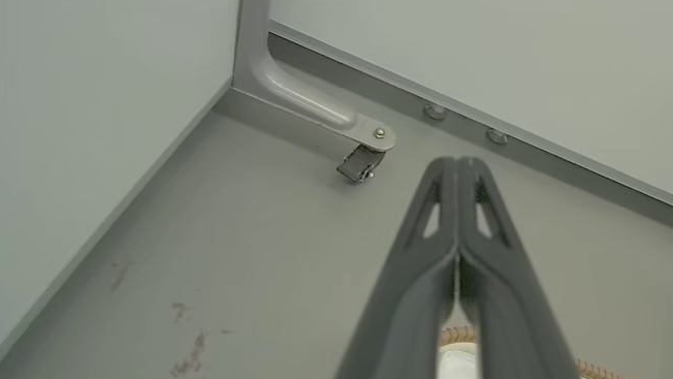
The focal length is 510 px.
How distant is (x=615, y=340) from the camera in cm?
60.6

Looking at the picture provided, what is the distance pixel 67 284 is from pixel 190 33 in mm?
264

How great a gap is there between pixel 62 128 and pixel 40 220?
0.235ft

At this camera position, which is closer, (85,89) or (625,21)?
(85,89)

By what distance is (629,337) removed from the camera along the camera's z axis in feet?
2.006

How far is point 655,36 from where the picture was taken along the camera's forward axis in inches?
20.86

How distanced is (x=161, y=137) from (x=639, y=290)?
0.641 m

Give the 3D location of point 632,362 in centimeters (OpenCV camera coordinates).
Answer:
(37.1, 22.4, 59.1)

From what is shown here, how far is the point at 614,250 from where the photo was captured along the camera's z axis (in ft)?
2.280

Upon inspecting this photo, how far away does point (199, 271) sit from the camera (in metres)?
0.562

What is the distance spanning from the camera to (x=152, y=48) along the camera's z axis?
16.25 inches

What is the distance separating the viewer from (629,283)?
0.665 metres

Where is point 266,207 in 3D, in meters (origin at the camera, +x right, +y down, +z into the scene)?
(-0.078, 0.019, 0.623)

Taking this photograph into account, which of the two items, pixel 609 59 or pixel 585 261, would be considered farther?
pixel 585 261

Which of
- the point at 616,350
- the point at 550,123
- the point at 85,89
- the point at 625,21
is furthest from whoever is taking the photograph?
the point at 550,123

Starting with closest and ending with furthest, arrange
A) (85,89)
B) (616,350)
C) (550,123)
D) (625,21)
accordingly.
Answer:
(85,89)
(625,21)
(616,350)
(550,123)

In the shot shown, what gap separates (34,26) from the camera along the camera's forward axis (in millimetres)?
287

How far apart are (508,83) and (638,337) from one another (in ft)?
1.255

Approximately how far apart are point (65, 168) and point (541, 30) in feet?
1.670

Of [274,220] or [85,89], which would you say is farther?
[274,220]

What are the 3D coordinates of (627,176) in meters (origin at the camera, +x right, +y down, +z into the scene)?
(0.436, -0.017, 0.691)

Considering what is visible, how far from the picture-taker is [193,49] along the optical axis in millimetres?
482

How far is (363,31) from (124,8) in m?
0.366
